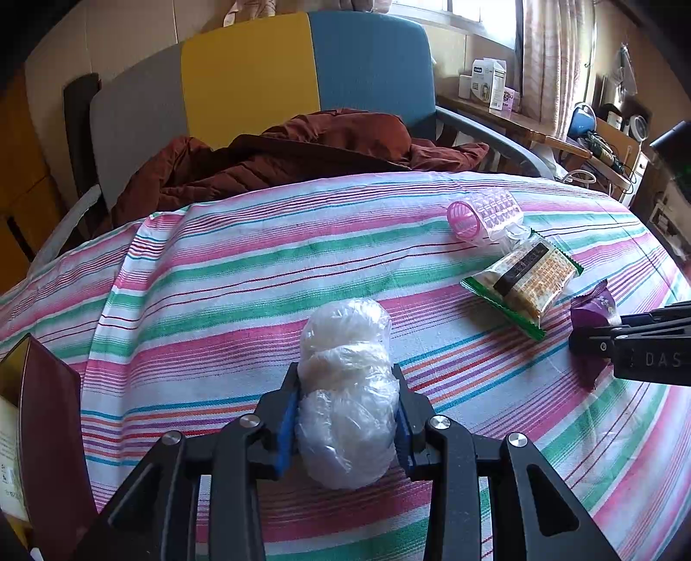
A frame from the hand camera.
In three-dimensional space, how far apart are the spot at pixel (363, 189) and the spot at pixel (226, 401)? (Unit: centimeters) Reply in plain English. The direct distance between the spot at pixel (363, 189) and the spot at pixel (226, 401) works out to 21.6 cm.
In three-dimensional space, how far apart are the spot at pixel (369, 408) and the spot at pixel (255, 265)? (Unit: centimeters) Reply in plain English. The direct distance between the spot at pixel (369, 408) and the spot at pixel (255, 265) works out to 13.1 cm.
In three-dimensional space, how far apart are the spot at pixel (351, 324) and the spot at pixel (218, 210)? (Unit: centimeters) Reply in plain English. The direct distance between the spot at pixel (351, 324) and the spot at pixel (218, 210) works out to 20.2 cm.
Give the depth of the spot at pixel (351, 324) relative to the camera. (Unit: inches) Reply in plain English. The range from the camera to the spot at pixel (351, 324) is 4.0 in.
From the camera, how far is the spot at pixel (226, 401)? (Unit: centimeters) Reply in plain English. Relative to the camera, the spot at pixel (226, 401) sits at a depth of 11.5 cm.
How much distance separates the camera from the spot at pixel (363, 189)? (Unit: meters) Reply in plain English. Measured from the camera, the spot at pixel (363, 189) is 0.241 m away.
